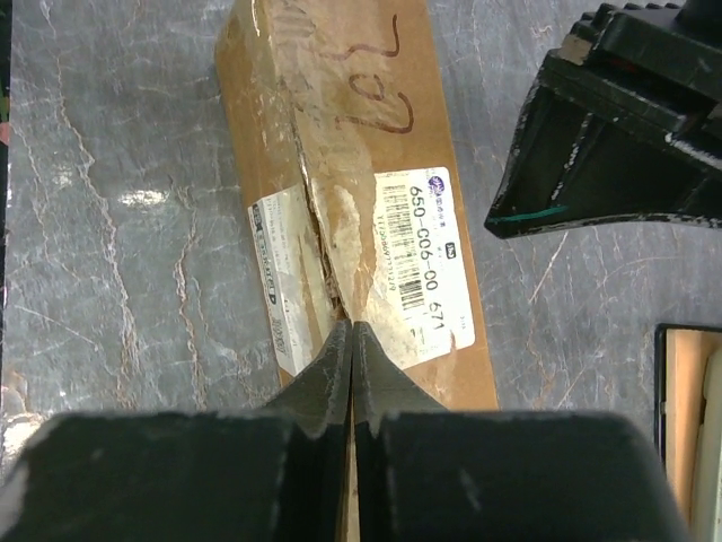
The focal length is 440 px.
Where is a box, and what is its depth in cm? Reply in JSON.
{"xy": [332, 90], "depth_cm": 15.7}
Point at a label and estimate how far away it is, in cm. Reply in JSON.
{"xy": [414, 217], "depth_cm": 17.0}
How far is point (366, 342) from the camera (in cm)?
12.3
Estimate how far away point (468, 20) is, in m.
0.286
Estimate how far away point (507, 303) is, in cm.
29.5
